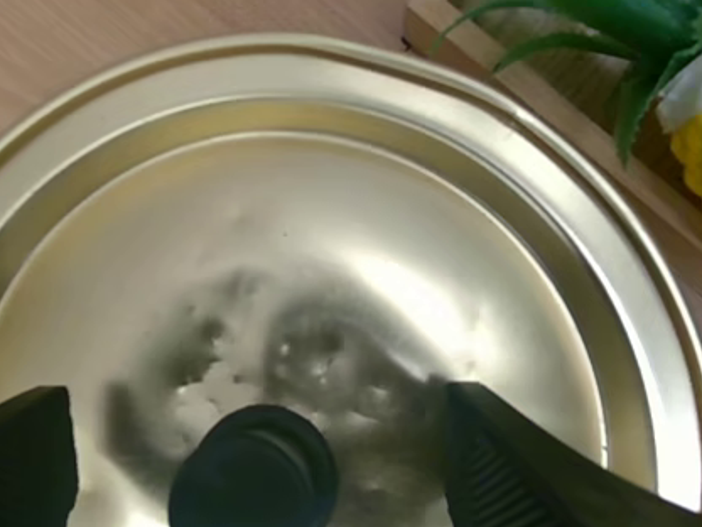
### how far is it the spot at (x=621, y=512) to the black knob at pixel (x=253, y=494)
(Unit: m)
0.054

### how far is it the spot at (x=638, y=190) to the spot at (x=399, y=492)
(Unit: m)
0.105

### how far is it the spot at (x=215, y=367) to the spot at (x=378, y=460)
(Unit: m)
0.036

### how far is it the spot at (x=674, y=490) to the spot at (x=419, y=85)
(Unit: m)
0.091

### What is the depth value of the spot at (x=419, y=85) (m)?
0.129

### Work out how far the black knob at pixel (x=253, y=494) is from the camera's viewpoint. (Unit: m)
0.101

